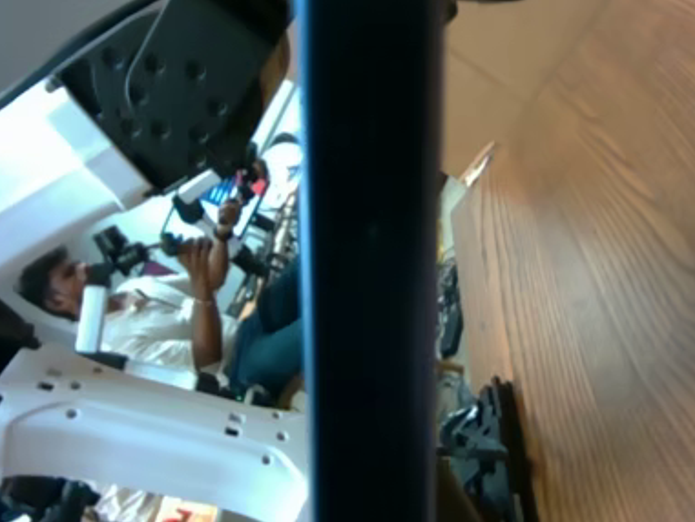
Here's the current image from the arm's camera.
Tell me how far into the scene point (467, 201) sits, measured from the camera. (in metres) Reply in plain English.
It's about 0.839 m away.
distance from camera to point (466, 157) (metres)? Reply in plain English.
The camera is 0.861 m from point (466, 157).
How much greater is the camera distance to point (591, 114) than to point (688, 75) (metres)? Reply in plain English.
Looks like 0.128 m.
Find the difference in distance from the camera, point (560, 48) versus point (208, 28). (in metres) Reply in plain English.
0.551 m farther.
